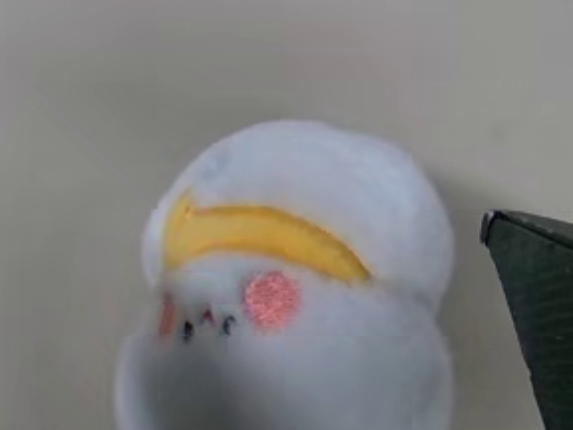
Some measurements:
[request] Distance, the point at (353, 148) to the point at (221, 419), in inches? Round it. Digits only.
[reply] 2
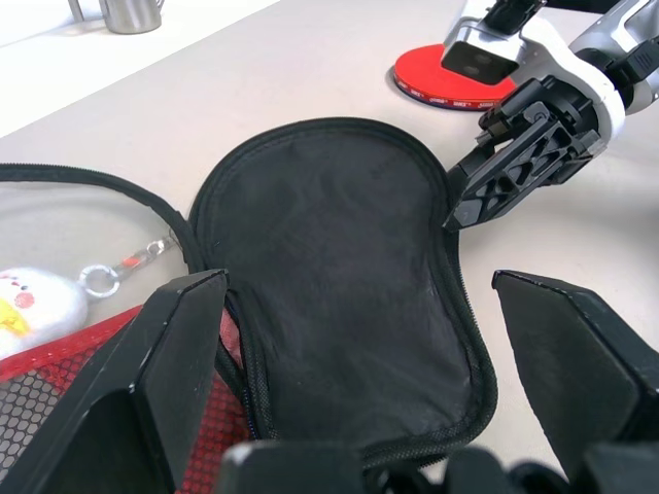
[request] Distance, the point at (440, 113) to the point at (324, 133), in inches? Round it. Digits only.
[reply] 5
